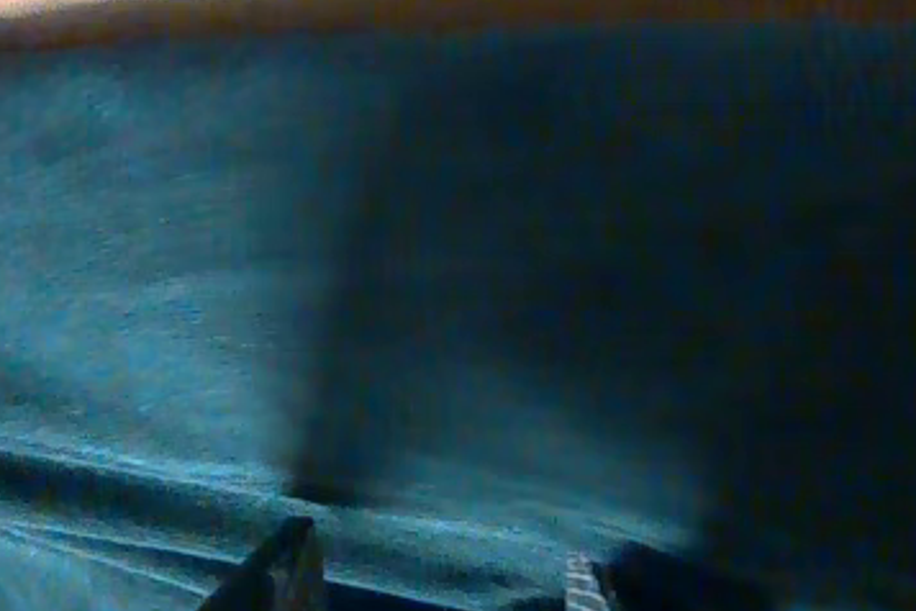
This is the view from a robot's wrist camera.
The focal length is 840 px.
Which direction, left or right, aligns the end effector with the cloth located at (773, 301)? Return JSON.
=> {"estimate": "right"}
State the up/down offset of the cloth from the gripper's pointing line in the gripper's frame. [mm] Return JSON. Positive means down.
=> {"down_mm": -43}
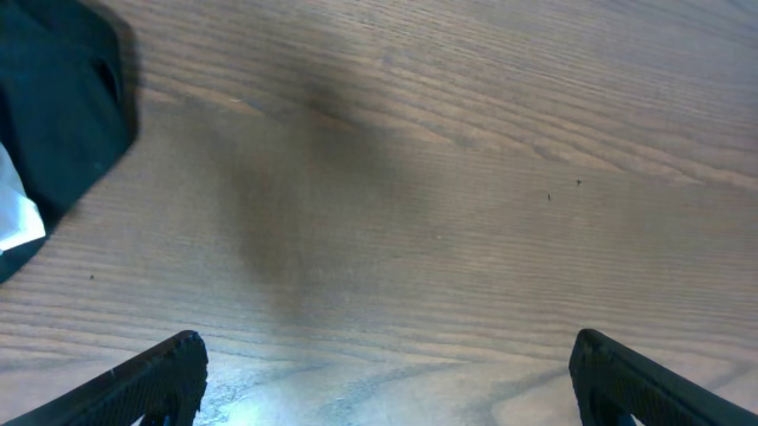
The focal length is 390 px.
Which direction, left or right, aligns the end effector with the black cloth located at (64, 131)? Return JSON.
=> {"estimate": "left"}
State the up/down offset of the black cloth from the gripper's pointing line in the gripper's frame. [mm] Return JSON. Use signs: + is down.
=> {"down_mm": -15}
